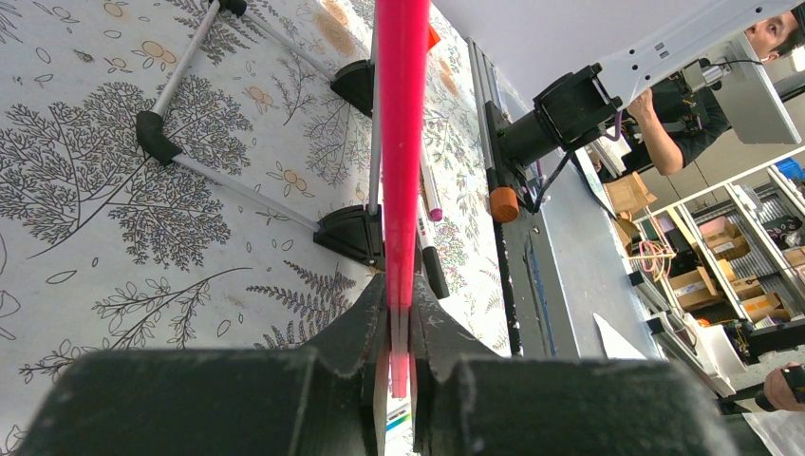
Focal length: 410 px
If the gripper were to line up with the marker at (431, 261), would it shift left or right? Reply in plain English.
To line up with the marker at (431, 261), the gripper must shift right.
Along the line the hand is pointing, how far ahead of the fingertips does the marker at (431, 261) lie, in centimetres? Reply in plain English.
The fingertips would come level with the marker at (431, 261) after a forward move of 9.9 cm.
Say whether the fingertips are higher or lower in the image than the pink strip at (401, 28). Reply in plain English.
The fingertips are lower in the image.
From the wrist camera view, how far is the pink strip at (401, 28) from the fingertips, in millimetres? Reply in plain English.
Distance from the claw tips to the pink strip at (401, 28) is estimated at 108 mm.
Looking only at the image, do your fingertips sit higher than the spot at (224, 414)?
Yes.
